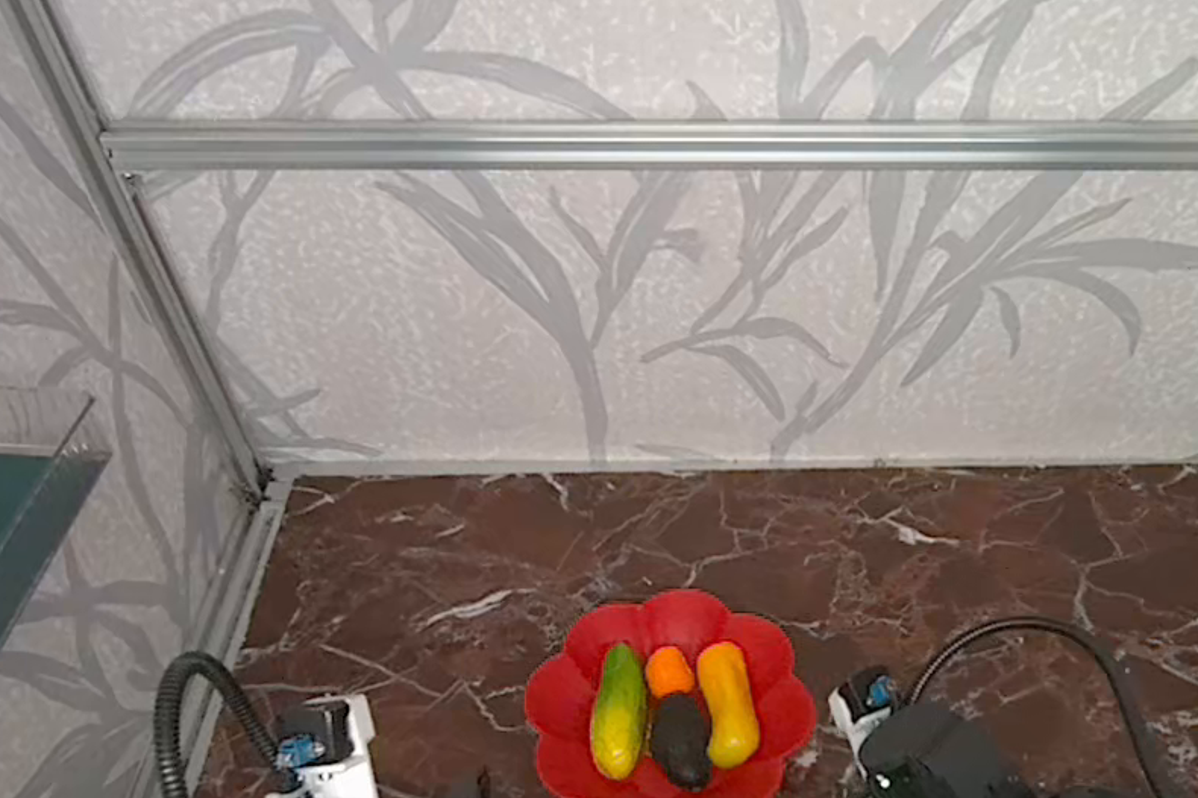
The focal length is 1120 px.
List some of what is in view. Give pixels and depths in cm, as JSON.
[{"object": "dark fake avocado", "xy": [681, 728], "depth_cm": 97.8}, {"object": "yellow orange fake squash", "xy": [736, 735], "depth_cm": 98.0}, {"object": "green yellow fake mango", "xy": [617, 703], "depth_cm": 99.7}, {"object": "red flower-shaped fruit bowl", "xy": [558, 703], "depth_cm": 101.4}]
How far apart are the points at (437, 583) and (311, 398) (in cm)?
25.7
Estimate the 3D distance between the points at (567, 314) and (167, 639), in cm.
51.8
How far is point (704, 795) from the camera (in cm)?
96.5
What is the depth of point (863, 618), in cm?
111.5
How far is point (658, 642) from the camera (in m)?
1.064
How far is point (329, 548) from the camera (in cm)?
117.1
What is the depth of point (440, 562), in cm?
115.7
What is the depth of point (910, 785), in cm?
63.9
